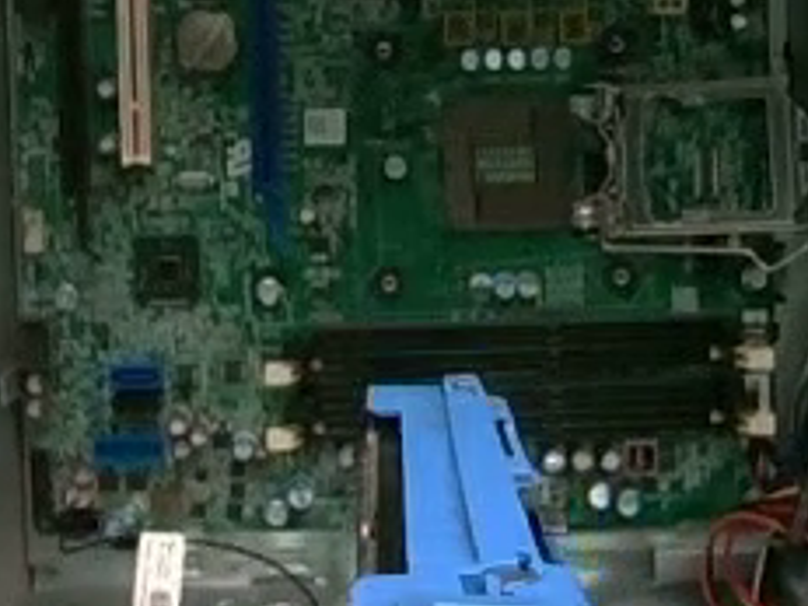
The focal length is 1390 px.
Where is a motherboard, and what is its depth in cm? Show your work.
Position in the image: (379, 117)
Endpoints: (17, 163), (801, 155)
Apparent size = √((801 − 17)² + (163 − 155)²) = 784 px
Physical size ≈ 24.6 cm
Distance = focal length × physical size / apparent size = 1390 × 24.6 / 784 = 43.6 cm
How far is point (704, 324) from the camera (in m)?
0.442
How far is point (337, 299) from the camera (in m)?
0.446
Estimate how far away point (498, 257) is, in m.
0.446
